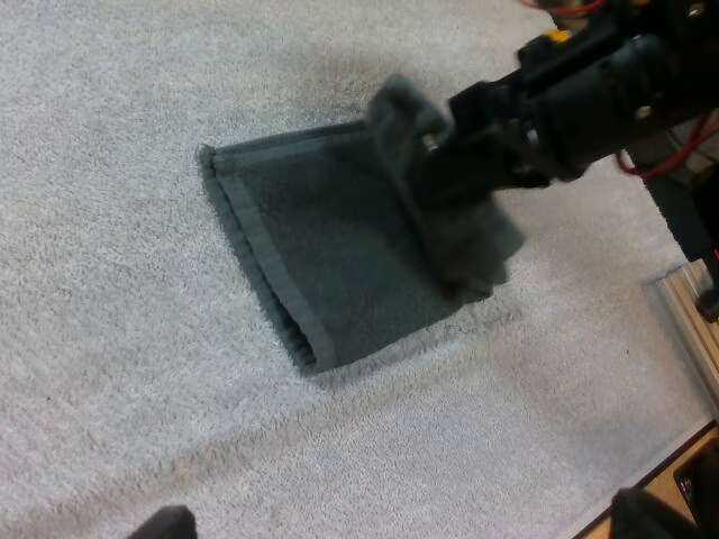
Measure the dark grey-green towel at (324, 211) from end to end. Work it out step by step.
Real size ≈ 14.1 cm
Edge pixels: (285, 135), (392, 342)
Apparent size = √((392 - 285)² + (342 - 135)²) = 233 px
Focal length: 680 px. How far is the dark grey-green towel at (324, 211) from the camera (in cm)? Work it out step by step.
Distance from the camera = focal length × real size / apparent size = 680 × 14.1 / 233 = 41.2 cm
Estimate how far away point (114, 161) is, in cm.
35.1
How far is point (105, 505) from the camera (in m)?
0.302
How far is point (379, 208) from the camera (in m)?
0.432
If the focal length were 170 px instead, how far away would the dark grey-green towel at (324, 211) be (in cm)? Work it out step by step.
Distance from the camera = focal length × real size / apparent size = 170 × 14.1 / 233 = 10.3 cm
